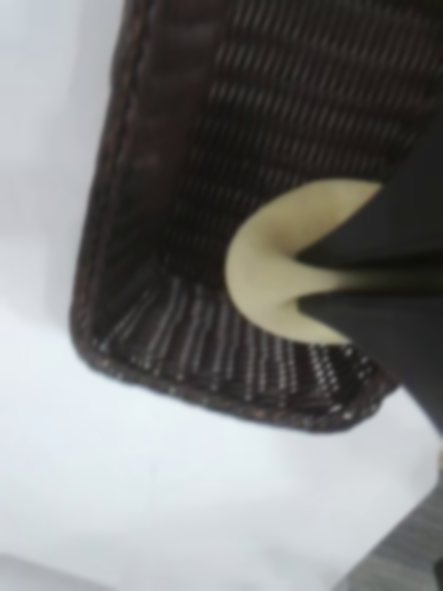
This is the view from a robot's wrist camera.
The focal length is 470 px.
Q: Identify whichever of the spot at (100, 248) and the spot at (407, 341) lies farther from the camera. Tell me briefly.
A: The spot at (100, 248).
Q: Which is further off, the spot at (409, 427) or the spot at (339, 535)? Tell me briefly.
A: The more distant is the spot at (339, 535).
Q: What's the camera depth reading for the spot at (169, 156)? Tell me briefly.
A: The depth is 28.5 centimeters.
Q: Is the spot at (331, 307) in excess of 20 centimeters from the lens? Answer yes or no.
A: No.
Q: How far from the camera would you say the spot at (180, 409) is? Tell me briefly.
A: Somewhere near 45.1 centimeters.
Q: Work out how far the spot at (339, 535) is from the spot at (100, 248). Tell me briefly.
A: Just about 41.9 centimeters.
